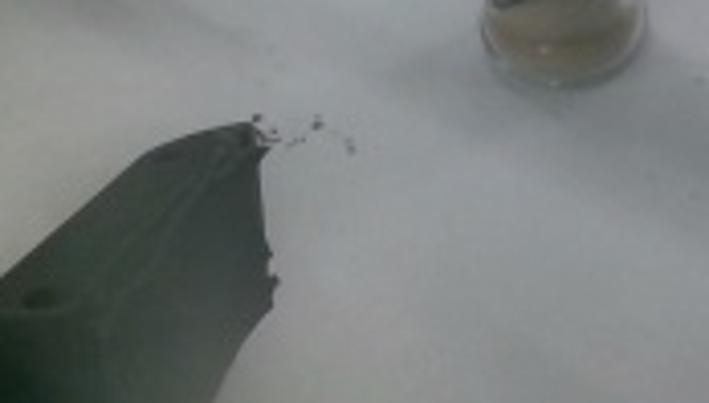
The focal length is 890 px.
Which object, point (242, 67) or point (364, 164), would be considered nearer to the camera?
point (364, 164)

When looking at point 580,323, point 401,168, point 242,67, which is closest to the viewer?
point 580,323

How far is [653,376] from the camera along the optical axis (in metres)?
0.15

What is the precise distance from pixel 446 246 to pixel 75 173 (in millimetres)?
94

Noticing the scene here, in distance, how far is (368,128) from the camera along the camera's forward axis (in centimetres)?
21.2

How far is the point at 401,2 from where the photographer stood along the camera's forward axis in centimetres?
24.3

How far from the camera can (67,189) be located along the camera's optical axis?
0.22 meters

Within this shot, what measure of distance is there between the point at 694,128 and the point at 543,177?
0.119 ft

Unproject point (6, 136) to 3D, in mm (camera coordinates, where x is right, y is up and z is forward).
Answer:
(-85, 17, 240)

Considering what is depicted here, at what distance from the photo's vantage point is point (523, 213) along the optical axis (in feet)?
0.61

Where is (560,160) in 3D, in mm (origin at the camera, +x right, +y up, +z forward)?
(45, 9, 192)

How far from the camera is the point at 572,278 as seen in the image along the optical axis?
171mm

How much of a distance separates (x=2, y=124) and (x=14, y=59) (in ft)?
0.09

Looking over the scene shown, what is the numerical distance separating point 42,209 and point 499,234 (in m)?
0.10

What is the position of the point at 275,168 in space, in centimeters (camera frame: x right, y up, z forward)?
(-1.7, 0.8, 21.0)

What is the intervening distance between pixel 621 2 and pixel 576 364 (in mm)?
84

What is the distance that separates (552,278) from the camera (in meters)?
0.17

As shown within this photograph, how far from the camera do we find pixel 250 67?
0.778ft

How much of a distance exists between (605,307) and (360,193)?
61mm

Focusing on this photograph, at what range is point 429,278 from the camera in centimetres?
18.0

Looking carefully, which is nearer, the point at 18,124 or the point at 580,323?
the point at 580,323

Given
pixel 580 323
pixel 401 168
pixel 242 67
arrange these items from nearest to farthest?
pixel 580 323, pixel 401 168, pixel 242 67
